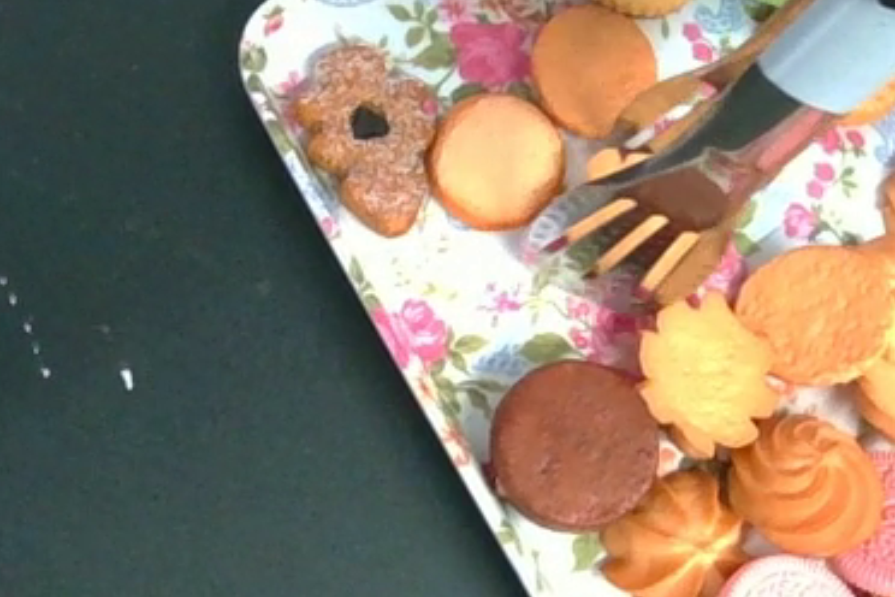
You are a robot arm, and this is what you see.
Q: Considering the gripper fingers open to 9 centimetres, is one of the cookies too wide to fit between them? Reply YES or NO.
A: NO
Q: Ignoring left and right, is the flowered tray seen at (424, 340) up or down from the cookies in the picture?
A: Up
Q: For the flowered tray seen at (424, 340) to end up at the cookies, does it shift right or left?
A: Right
